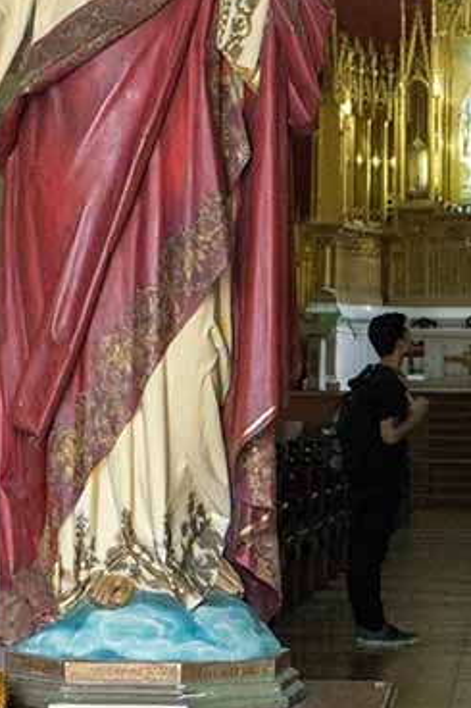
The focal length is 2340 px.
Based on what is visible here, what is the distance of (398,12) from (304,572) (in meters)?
15.8

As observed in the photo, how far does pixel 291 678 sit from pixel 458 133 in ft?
72.3

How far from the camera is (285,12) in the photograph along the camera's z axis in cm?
467

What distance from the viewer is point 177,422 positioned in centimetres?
450

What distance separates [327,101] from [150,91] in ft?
69.7

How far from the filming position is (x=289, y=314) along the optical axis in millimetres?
4715

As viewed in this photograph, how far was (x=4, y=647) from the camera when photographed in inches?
182

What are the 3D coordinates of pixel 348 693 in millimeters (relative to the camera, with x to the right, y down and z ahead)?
(219, 654, 4547)

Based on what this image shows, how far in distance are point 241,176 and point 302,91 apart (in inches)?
8.8

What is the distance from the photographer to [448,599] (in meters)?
13.2

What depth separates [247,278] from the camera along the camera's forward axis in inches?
183

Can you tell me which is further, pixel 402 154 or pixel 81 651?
pixel 402 154

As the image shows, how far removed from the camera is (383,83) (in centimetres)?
2652

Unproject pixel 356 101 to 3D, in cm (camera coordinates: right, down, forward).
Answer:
(136, -284, 2616)

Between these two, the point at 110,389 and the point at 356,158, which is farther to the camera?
the point at 356,158

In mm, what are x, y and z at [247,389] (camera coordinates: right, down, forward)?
(23, 70, 4601)

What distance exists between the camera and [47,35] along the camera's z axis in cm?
463

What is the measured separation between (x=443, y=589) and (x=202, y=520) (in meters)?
9.34

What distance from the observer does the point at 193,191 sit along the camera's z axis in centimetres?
457

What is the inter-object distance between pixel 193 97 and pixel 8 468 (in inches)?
32.1

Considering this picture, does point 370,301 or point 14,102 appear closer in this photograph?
point 14,102
